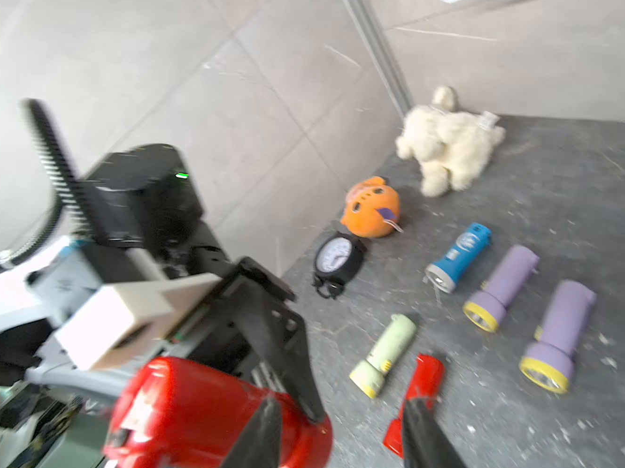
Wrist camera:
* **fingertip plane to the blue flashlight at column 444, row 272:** 0.34 meters
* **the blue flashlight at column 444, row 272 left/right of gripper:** Right
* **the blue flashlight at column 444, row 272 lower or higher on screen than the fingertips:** Higher
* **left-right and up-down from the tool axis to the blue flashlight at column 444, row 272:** Right by 0.15 meters, down by 0.18 meters
